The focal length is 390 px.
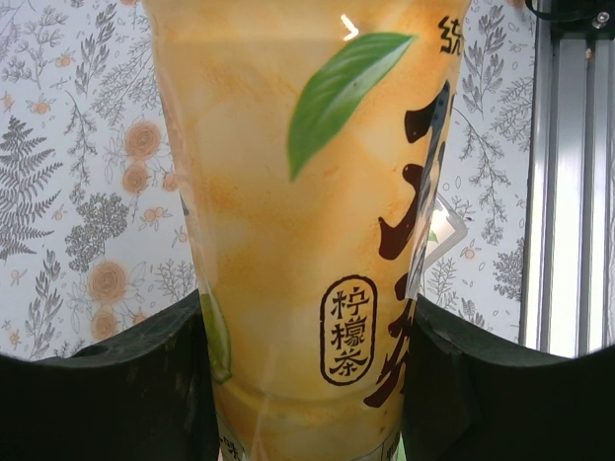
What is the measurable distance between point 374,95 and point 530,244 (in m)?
0.328

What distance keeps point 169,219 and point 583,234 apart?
1.226ft

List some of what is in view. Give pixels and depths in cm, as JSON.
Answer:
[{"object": "bottle", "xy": [290, 191], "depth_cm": 6.3}]

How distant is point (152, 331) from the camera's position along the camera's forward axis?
0.087 m

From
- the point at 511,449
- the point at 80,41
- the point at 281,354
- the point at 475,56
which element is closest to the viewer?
the point at 511,449

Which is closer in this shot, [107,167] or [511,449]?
[511,449]

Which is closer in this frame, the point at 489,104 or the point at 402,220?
the point at 402,220

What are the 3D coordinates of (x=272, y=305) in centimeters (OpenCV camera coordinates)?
(-0.7, 1.4, 7.4)

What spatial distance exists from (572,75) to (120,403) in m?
0.427

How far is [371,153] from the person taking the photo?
0.202 ft

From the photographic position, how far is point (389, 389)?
9.4 cm

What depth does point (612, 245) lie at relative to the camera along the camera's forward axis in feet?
1.053

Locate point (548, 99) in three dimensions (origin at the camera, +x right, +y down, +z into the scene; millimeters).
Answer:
(217, -118, 346)

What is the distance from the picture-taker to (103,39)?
42.1cm

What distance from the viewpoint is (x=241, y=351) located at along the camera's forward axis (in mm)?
83

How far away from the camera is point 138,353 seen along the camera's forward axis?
0.232ft

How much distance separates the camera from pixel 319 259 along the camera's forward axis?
6.8 centimetres

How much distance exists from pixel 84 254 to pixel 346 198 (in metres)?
0.396
